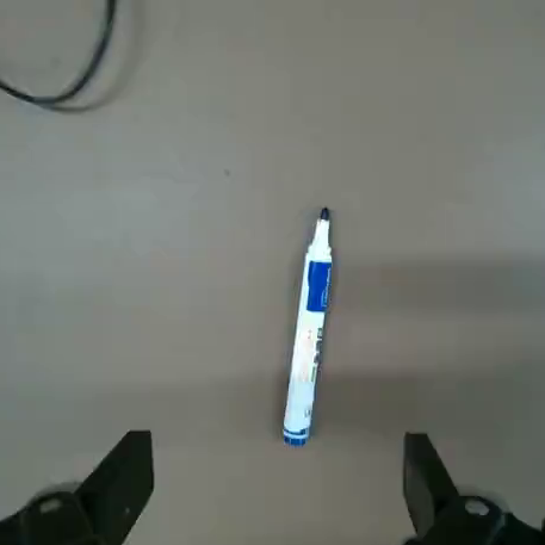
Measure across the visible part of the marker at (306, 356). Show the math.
Actual size ≈ 13.7 cm
Endpoints: (295, 445), (325, 209)
Size in the image = √((325 - 295)² + (445 - 209)²) = 238 px
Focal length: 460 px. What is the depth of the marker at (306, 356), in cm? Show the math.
Distance = focal length × actual size / size in the image = 460 × 13.7 / 238 = 26.5 cm
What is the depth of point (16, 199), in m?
0.27
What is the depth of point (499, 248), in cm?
26.6
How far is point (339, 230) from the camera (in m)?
0.27
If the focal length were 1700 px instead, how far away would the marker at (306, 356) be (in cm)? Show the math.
Distance = focal length × actual size / size in the image = 1700 × 13.7 / 238 = 97.9 cm
